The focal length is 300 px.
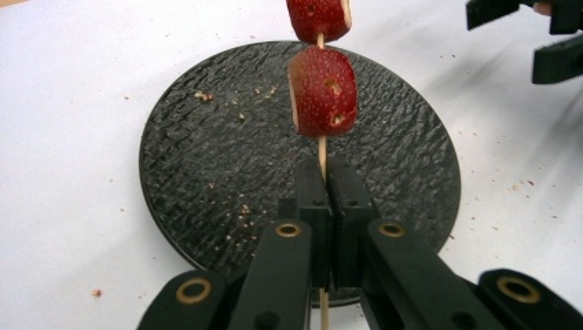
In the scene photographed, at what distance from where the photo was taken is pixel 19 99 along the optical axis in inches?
8.71

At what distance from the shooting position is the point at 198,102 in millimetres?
216

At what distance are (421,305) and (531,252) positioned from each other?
0.206 meters

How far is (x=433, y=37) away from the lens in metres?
0.327

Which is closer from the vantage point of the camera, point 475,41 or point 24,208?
point 24,208

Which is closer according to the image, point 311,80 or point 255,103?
point 311,80

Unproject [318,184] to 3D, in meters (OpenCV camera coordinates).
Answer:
(0.007, 0.005, 0.083)

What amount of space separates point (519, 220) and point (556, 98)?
0.165 m

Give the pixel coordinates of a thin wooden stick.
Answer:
(321,156)

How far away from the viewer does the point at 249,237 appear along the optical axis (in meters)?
0.167

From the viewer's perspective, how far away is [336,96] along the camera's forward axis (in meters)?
0.079

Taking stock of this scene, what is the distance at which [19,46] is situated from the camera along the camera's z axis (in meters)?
0.252

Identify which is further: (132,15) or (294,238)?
(132,15)

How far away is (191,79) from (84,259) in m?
0.136

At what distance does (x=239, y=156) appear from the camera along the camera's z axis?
0.661ft

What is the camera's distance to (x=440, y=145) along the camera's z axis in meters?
0.212

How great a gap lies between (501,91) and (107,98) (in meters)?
0.351

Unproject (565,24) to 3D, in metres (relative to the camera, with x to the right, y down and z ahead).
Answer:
(0.197, -0.102, 0.214)
